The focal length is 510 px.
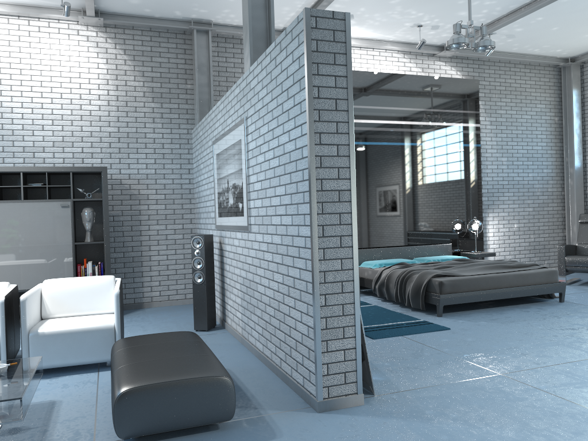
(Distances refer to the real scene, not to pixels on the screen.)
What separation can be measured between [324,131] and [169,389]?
1766 mm

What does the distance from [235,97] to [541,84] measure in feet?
23.6

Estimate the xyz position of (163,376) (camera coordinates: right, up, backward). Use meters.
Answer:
(-0.73, -0.88, -2.86)

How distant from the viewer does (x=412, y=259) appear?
326 inches

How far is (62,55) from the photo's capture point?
22.2 feet

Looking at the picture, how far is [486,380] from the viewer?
3.63m

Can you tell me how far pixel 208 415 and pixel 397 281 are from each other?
4.10 m

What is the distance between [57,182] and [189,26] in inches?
108

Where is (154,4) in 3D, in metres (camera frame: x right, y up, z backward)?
(-1.80, 2.78, -6.56)

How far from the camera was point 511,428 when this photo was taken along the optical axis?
111 inches

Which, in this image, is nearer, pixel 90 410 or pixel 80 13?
pixel 90 410

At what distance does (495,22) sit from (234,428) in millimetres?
6993

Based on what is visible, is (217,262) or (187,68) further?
(187,68)

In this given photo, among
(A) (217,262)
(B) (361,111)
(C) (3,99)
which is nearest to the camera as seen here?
(A) (217,262)

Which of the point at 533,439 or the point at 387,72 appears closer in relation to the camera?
the point at 533,439

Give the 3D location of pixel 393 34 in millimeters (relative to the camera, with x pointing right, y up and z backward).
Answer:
(1549, 2905, -7963)

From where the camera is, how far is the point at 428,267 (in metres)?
6.79

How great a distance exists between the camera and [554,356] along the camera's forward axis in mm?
4174

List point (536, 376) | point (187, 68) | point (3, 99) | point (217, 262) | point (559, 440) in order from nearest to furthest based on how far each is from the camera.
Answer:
point (559, 440), point (536, 376), point (217, 262), point (3, 99), point (187, 68)

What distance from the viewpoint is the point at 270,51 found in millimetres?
3814

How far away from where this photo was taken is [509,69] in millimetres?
9344

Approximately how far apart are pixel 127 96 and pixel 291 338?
4.88 meters

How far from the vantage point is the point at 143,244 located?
23.4ft
